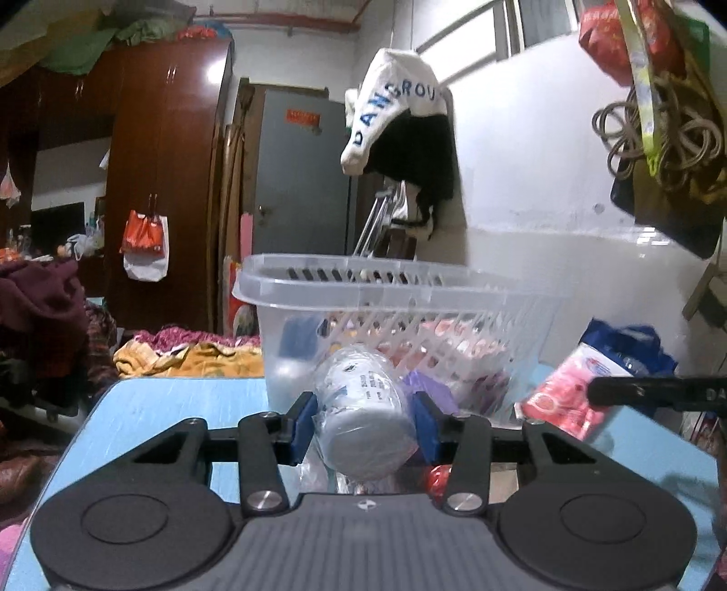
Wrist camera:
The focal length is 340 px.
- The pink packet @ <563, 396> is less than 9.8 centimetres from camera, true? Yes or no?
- no
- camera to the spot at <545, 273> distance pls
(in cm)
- 90.1 centimetres
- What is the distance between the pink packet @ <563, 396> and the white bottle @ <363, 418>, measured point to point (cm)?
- 15.7 centimetres
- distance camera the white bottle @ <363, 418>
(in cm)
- 12.7 centimetres
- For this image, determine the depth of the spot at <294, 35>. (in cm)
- 221.0 centimetres
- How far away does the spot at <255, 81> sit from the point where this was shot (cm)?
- 225.9 centimetres
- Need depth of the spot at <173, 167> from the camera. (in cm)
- 183.2 centimetres
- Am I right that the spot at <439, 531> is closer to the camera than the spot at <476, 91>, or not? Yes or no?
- yes
